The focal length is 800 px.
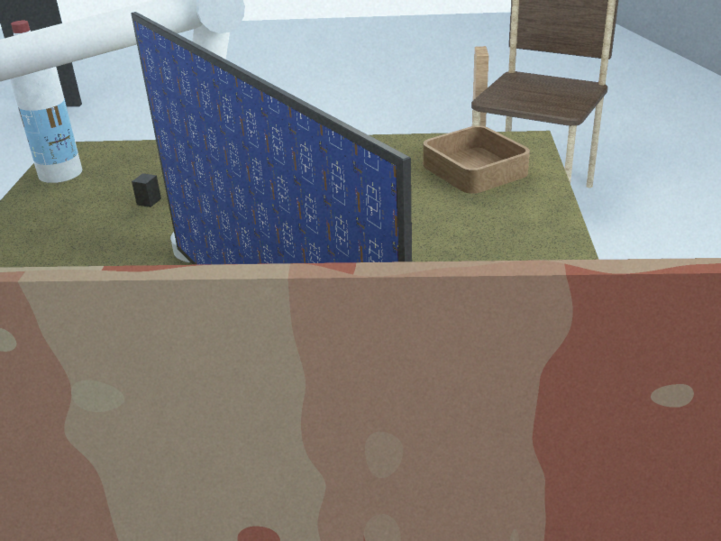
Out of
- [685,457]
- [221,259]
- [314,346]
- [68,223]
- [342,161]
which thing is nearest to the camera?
[314,346]

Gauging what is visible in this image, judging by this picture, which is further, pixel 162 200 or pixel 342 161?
pixel 162 200

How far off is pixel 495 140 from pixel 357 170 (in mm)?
984

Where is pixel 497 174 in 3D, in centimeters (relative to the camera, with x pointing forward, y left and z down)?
(151.9, -25.8, -18.1)

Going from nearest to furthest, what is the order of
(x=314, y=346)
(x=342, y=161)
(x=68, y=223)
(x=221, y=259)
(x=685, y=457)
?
(x=314, y=346), (x=685, y=457), (x=342, y=161), (x=221, y=259), (x=68, y=223)

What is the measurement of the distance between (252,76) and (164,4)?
416 millimetres

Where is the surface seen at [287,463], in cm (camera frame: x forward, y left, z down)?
(68.0, 6.1, 16.3)

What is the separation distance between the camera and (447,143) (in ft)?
5.375

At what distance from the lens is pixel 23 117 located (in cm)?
157.0

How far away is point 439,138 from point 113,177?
2.197 ft

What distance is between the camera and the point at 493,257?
4.344 ft

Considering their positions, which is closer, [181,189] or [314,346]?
[314,346]

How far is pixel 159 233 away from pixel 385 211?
846 millimetres

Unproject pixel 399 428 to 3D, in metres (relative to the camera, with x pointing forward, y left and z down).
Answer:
(0.653, -0.032, 0.128)

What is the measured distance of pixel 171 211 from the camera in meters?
1.202

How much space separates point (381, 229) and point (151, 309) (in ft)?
0.698

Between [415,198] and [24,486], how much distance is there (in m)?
0.949

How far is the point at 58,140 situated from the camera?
1597 millimetres

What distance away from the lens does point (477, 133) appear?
65.51 inches

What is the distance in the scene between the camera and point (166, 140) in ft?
3.637

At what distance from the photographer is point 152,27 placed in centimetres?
100.3

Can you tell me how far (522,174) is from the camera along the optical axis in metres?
1.555
